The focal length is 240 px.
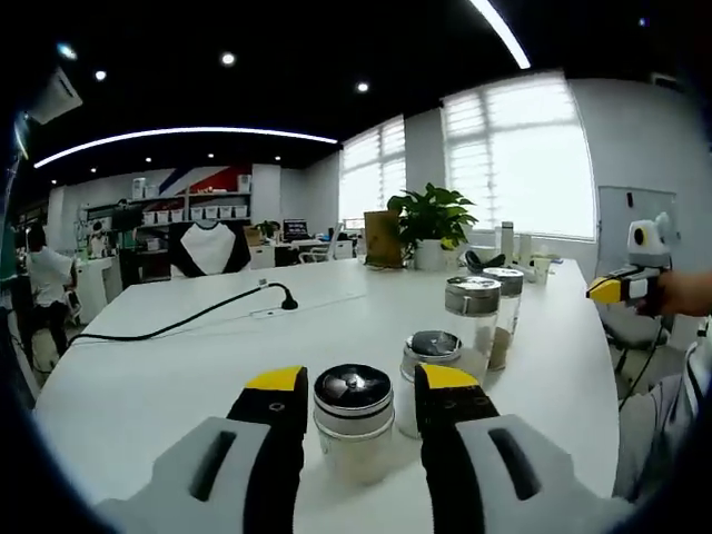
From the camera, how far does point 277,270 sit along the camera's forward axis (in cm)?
98.2

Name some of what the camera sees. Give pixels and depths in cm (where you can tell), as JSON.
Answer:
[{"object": "short glass seasoning bottle", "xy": [353, 414]}, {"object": "black cable", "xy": [178, 323]}, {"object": "white table", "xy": [145, 378]}, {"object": "potted plant", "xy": [428, 223], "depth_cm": 90.3}]

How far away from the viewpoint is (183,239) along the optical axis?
89.5 cm

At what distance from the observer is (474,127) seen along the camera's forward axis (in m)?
2.123

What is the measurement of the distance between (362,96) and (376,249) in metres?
2.970

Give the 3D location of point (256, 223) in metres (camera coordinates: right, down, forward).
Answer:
(-2.276, -0.877, 4.555)

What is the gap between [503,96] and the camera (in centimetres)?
172.9

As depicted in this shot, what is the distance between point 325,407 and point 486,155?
2717 millimetres

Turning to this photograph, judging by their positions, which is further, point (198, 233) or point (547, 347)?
point (198, 233)

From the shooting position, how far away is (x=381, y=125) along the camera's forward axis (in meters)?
3.289

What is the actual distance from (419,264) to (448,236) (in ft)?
0.554

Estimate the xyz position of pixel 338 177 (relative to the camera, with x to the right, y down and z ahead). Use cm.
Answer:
(-48.5, -168.6, 431.5)

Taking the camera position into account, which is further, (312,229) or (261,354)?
(312,229)

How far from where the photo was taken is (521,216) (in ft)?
6.269

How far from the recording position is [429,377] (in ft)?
0.270

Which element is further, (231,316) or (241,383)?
(231,316)

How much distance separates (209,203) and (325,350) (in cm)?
490.8

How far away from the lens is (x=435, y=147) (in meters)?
2.546
